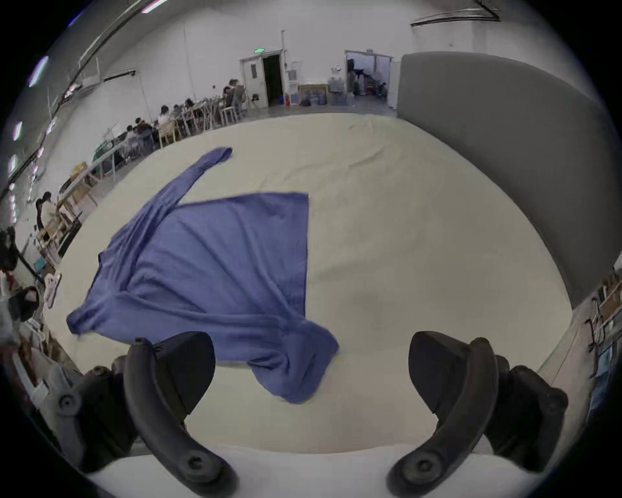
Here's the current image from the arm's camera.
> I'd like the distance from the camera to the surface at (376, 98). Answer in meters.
5.671
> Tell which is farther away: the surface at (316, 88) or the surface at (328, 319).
surface at (316, 88)
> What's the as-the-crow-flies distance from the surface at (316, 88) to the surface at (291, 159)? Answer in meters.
6.430
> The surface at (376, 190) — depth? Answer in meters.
0.355
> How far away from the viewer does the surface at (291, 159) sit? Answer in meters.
0.473
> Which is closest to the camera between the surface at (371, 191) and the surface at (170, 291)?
surface at (170, 291)
